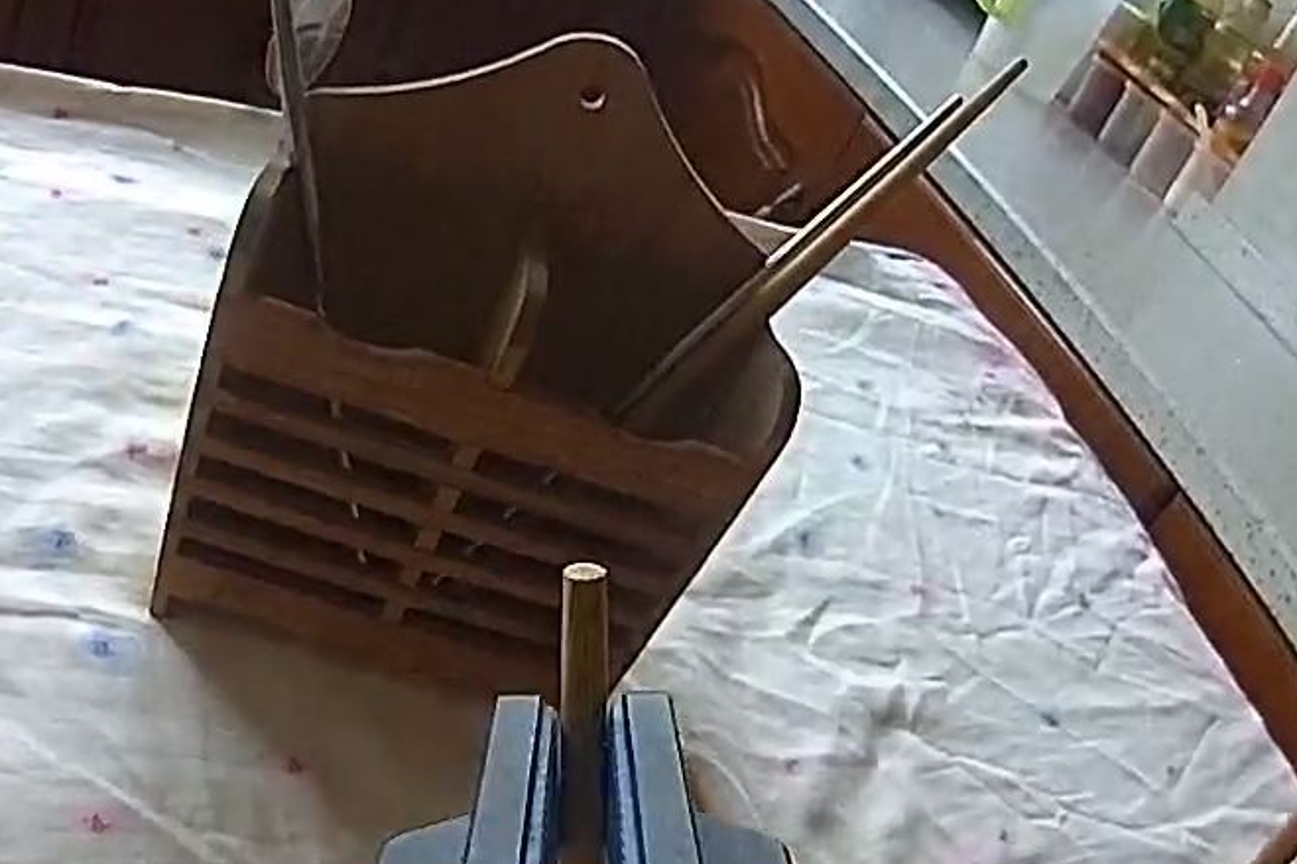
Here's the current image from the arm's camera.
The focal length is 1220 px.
If the goal is to get the slatted wooden utensil holder at <390, 500> nearer the photo's vertical midline, should I tap its left or right side? left
After a pan to centre the slatted wooden utensil holder at <390, 500> that stops halfway, on which side of centre does the slatted wooden utensil holder at <390, 500> remain, left or right? left
